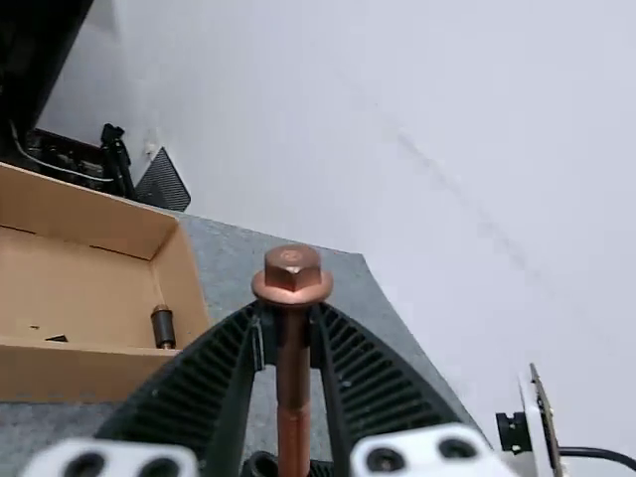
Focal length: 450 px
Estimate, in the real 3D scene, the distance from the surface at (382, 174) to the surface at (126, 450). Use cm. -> They're about 73.3 cm apart.
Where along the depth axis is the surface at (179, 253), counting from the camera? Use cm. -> Close to 45.2 cm.
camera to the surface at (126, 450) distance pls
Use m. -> Its depth is about 0.073 m.
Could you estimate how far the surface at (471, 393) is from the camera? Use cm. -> Close to 64.9 cm.
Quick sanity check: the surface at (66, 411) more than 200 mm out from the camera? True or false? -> True
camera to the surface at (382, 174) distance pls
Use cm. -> Its depth is about 77.6 cm.
